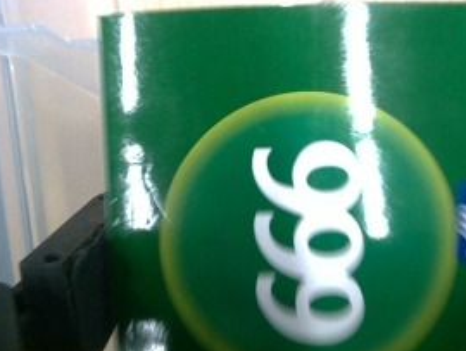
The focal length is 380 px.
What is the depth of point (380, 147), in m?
0.067
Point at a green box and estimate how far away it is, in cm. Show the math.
Location: (302, 146)
Edge pixels: (109, 195), (459, 195)
Span in pixels = 459 − 109 = 350 px
Real span ≈ 6.4 cm
Depth = focal length × real span / span in pixels = 380 × 6.4 / 350 = 6.9 cm
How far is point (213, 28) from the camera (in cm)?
6.5
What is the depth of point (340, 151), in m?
0.066
